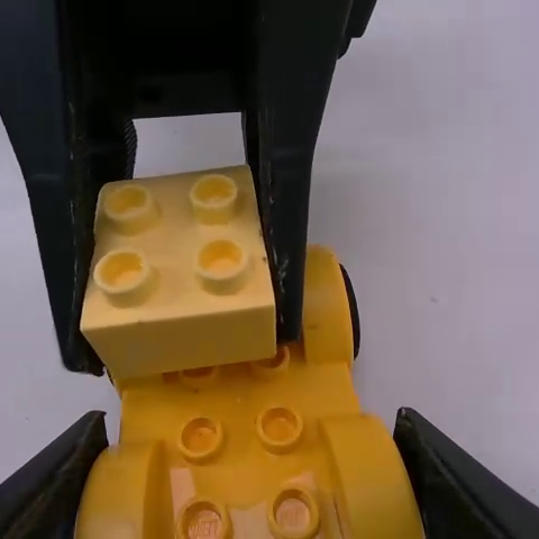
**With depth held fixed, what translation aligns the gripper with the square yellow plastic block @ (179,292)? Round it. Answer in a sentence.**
To line the gripper up with the square yellow plastic block @ (179,292), it should move 1 cm to the left and 4 cm up.

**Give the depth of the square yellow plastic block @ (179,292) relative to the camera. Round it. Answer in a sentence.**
The square yellow plastic block @ (179,292) lies at roughly 8 cm from the camera.

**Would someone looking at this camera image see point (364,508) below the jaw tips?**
Yes.

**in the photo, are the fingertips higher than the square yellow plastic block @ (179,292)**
No.

